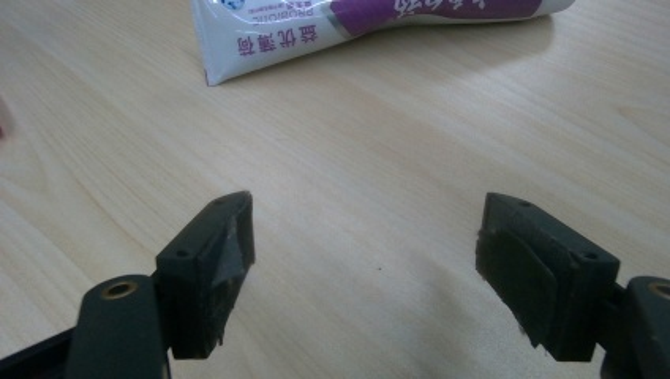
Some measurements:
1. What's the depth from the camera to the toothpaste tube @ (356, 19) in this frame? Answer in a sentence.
It's about 16.7 cm away.
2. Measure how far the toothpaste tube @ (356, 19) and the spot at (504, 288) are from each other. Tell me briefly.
About 13.9 cm, straight-line.
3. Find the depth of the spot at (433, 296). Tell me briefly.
Close to 12.4 cm.
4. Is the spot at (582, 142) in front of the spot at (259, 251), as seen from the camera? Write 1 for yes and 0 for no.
0
